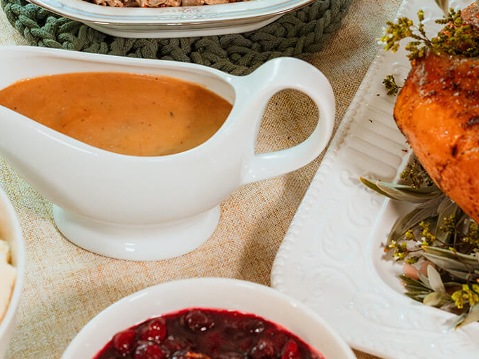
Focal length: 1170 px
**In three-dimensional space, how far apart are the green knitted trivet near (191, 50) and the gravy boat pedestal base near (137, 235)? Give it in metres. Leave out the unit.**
0.152

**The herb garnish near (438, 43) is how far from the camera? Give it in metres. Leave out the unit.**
0.650

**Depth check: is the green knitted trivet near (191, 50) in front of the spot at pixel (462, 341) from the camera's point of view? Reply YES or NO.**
NO

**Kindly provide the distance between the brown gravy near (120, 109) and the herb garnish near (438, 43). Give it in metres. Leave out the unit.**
0.181

